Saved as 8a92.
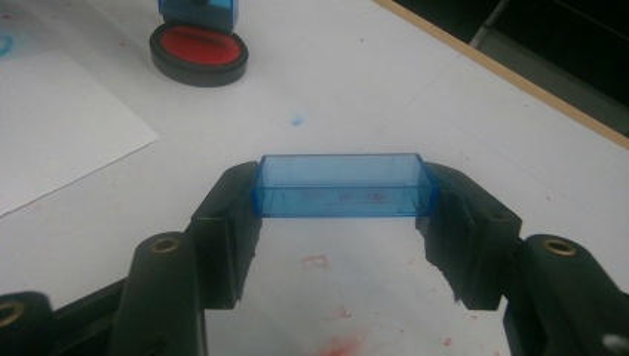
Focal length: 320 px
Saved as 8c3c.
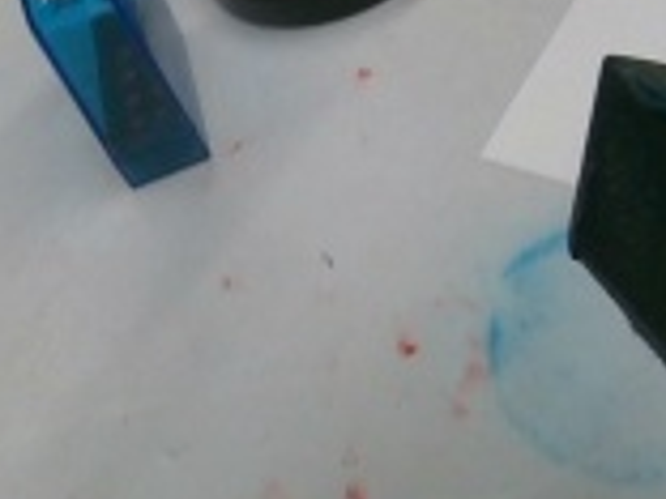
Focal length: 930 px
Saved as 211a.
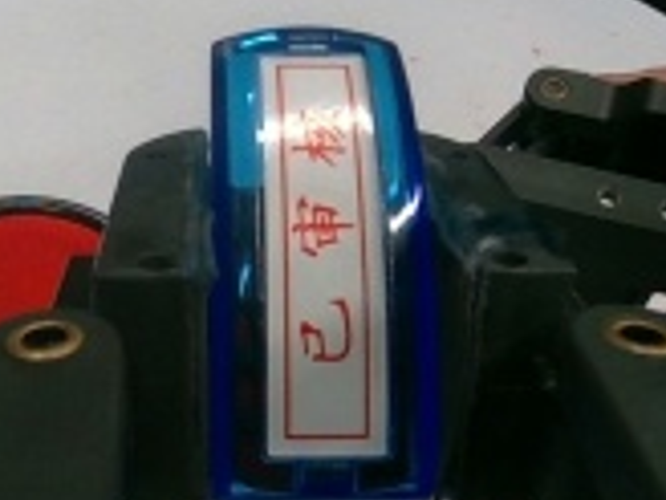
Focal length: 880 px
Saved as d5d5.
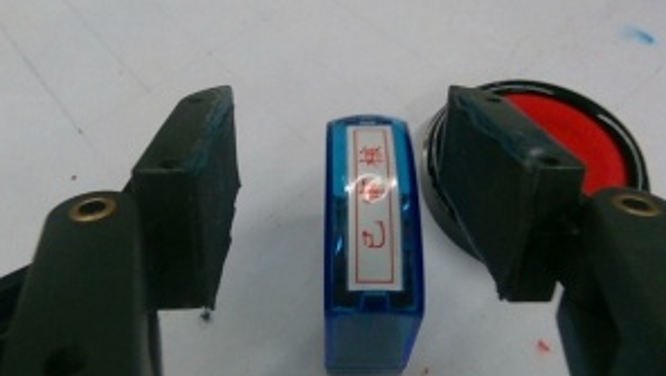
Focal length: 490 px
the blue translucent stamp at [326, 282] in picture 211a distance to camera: 93 mm.
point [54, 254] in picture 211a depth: 220 mm.
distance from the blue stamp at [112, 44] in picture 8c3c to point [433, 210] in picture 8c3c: 74 mm.
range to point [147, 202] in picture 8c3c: 214 mm.
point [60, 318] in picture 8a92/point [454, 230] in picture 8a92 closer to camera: Point [60, 318] in picture 8a92.
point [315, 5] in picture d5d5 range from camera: 214 mm.
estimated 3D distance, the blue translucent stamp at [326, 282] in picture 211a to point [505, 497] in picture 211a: 29 mm.
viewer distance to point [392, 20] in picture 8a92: 397 mm.
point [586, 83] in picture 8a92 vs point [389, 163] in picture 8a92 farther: Point [586, 83] in picture 8a92.
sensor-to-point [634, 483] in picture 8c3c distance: 157 mm.
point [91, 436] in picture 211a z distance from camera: 65 mm.
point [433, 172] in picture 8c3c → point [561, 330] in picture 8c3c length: 44 mm.
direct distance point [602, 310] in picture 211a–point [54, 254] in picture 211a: 166 mm.
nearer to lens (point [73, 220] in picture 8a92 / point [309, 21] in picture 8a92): Point [73, 220] in picture 8a92.
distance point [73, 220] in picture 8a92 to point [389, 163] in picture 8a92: 142 mm.
